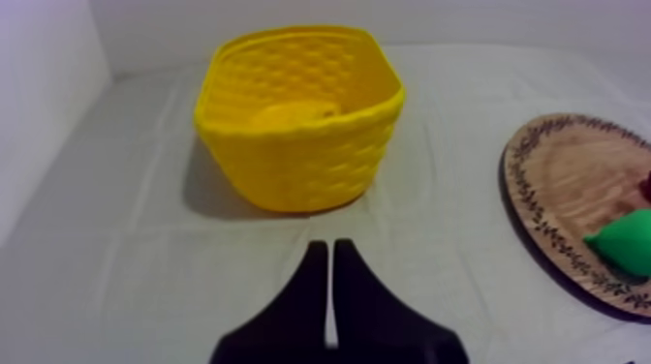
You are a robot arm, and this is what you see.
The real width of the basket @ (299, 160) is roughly 18.2 cm.
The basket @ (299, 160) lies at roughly 31.5 cm from the camera.
